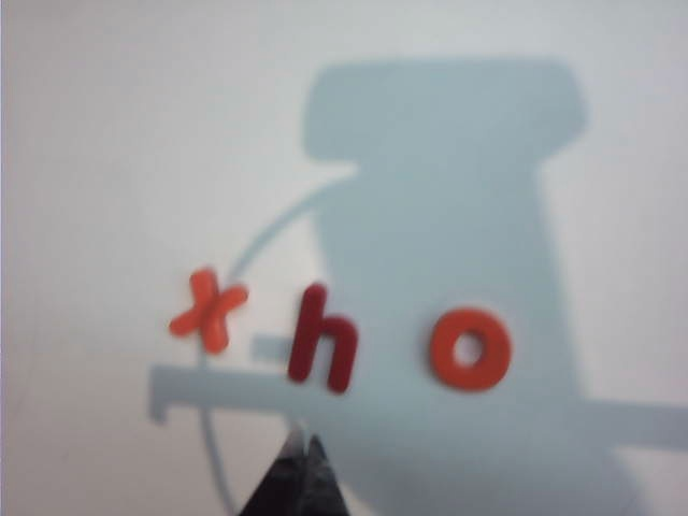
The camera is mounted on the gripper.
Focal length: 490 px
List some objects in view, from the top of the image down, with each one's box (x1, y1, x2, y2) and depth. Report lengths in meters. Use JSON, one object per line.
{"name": "red letter x", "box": [169, 269, 248, 354], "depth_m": 0.163}
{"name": "red letter h", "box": [288, 284, 358, 393], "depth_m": 0.158}
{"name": "red letter o", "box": [430, 309, 511, 391], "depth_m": 0.149}

